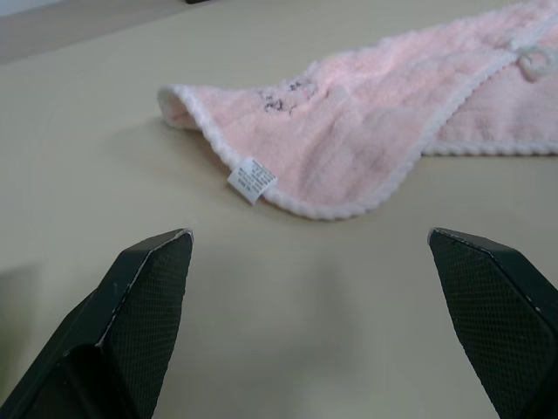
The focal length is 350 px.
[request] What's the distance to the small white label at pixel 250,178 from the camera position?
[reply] 21.5 centimeters
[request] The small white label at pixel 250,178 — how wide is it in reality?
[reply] 2.3 centimeters
